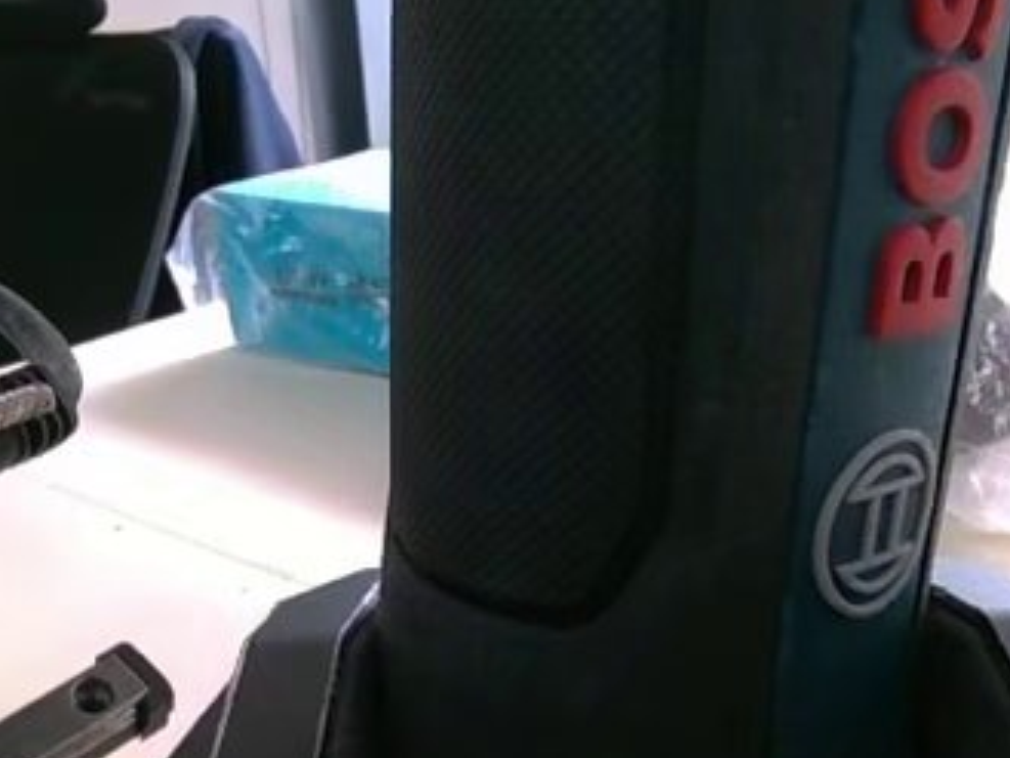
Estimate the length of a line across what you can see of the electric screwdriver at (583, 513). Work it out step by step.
Real size: about 3.3 cm
Opposite edges: (391, 508), (931, 523)
Apparent size = sqrt((931 - 391)^2 + (523 - 508)^2) = 540 px
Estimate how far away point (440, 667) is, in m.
0.075
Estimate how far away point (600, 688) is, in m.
0.069
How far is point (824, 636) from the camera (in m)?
0.069
